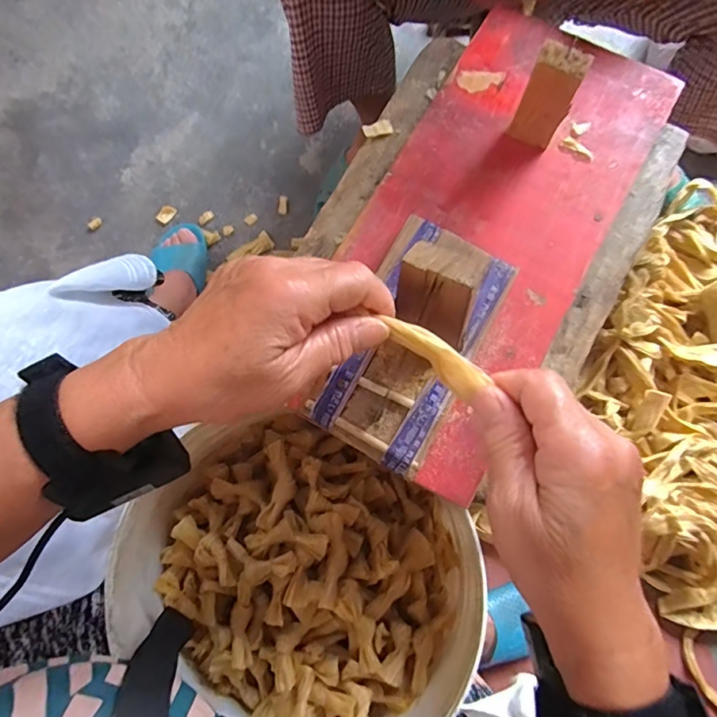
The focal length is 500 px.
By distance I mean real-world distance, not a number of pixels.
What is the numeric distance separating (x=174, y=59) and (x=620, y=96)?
0.889m

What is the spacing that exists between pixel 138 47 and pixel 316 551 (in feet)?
3.411

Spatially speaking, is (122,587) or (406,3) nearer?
(122,587)

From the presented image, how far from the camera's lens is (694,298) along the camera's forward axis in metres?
0.754

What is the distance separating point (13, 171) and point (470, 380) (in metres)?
1.014

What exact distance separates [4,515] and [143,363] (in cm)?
9.5

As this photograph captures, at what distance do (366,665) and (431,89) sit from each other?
19.46 inches

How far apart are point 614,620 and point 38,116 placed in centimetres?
117.4

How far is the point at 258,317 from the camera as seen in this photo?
0.749 ft

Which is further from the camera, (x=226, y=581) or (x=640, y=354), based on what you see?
(x=640, y=354)

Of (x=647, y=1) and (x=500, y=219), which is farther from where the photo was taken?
(x=647, y=1)

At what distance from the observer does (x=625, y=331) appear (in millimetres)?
670

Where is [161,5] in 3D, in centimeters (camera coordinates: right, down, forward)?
(-39.6, -71.1, 100.2)

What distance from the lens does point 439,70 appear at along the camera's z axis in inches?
16.56

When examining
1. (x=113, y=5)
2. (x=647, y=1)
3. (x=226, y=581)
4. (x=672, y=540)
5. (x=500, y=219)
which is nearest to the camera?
(x=500, y=219)

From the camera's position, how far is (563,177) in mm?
384

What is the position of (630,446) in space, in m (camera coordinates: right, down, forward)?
(0.119, 0.039, 0.218)

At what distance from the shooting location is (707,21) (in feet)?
1.847

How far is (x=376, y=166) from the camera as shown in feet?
1.320

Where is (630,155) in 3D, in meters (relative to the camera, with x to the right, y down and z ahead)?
(0.211, -0.158, 0.387)

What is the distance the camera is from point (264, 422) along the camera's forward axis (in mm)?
495

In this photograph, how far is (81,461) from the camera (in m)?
0.239

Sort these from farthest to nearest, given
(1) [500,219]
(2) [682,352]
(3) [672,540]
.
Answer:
(2) [682,352]
(3) [672,540]
(1) [500,219]
